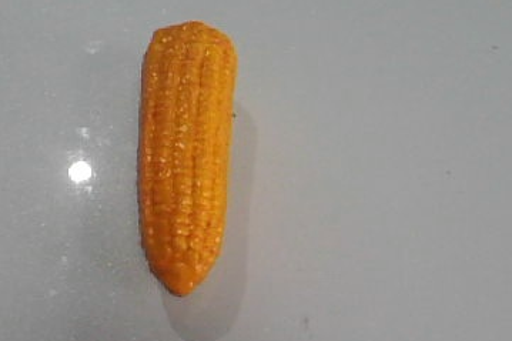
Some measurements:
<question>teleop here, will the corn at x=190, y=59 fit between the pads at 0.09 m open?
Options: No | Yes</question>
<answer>Yes</answer>
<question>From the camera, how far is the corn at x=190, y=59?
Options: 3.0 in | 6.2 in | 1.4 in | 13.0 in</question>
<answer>13.0 in</answer>
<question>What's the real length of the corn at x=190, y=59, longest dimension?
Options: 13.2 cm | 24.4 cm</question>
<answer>13.2 cm</answer>
